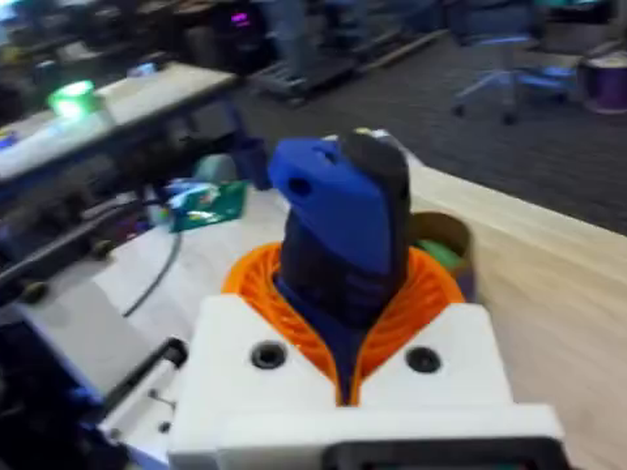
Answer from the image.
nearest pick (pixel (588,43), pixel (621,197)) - pixel (621,197)
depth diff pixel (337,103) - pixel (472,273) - 3.28 m
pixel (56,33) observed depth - 4.64 m
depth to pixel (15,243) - 2.62 m
